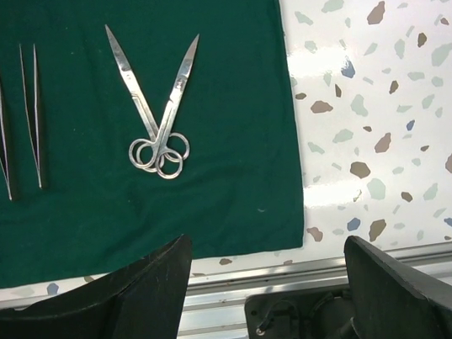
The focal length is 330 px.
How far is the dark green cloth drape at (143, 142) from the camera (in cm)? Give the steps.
Real size ≈ 27.4 cm
Edge pixels: (14, 142), (296, 142)
Size in pixels = 296 − 14 = 282 px
Depth = focal length × real size / size in pixels = 330 × 27.4 / 282 = 32.1 cm
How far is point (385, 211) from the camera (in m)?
0.346
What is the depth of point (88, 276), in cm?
35.0
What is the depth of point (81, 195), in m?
0.329
